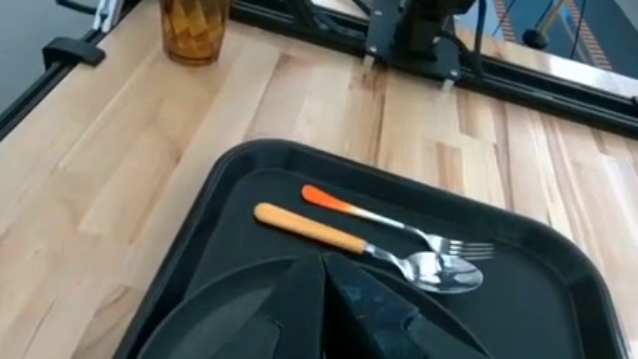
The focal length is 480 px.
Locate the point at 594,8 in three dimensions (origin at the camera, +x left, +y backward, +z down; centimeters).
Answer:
(-189.7, -347.7, -118.4)

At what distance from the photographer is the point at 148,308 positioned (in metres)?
0.313

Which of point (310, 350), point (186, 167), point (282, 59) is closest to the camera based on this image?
point (310, 350)

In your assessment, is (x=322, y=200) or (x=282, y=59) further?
(x=282, y=59)

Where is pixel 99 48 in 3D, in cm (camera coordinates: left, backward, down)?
(25.0, -52.7, -15.0)

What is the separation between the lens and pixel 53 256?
340 mm

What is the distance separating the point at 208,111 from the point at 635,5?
13.962 feet

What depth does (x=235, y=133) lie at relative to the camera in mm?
484

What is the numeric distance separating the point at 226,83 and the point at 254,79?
36 millimetres

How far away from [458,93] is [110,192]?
45.6 cm

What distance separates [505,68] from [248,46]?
356 millimetres

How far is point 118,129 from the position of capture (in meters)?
0.447

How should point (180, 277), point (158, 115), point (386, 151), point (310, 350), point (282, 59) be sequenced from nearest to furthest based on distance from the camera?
1. point (310, 350)
2. point (180, 277)
3. point (158, 115)
4. point (386, 151)
5. point (282, 59)

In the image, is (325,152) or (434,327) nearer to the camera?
(434,327)

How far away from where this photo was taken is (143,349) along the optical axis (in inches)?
10.82

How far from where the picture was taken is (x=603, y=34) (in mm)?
3160

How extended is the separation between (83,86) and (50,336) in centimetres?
27.4

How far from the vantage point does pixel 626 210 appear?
1.833 feet

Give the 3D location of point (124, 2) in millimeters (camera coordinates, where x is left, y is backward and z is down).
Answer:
(249, -595, -227)

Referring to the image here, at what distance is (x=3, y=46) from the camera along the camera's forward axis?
5.558 feet

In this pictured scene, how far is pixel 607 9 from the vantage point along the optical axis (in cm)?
351.9

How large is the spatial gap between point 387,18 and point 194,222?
0.452m
